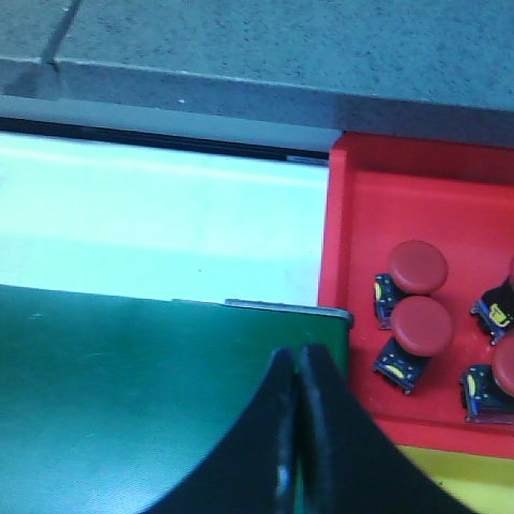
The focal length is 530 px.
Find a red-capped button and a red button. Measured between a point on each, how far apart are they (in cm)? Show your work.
Red-capped button: at (421, 321), depth ~ 31.2 cm
Red button: at (419, 268), depth ~ 33.1 cm
Difference in the image plane ~ 3.1 cm
Depth difference = 33.1 - 31.2 = 1.9 cm
Distance = sqrt(difference in the image plane**2 + depth difference**2) = sqrt(3.1**2 + 1.9**2) = 3.6 cm
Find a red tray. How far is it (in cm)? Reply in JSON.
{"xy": [483, 202], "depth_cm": 45.2}
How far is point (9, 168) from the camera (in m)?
0.46
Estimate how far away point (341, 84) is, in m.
0.39
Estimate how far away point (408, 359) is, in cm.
33.4
